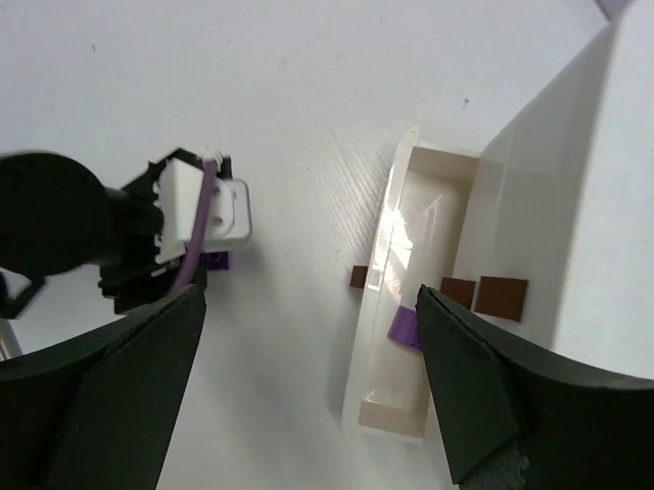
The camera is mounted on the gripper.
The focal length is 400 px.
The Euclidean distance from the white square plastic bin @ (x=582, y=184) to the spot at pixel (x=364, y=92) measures 0.30 m.
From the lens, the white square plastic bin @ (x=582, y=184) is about 0.15 m away.
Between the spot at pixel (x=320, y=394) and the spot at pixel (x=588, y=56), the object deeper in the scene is the spot at pixel (x=320, y=394).
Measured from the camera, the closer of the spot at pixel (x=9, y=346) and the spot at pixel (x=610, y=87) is the spot at pixel (x=610, y=87).
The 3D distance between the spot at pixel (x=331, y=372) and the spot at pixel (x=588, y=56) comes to 0.32 m.
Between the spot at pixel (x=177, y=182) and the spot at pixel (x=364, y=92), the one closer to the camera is the spot at pixel (x=177, y=182).
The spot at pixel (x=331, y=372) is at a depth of 0.39 m.
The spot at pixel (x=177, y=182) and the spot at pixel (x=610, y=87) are 0.21 m apart.
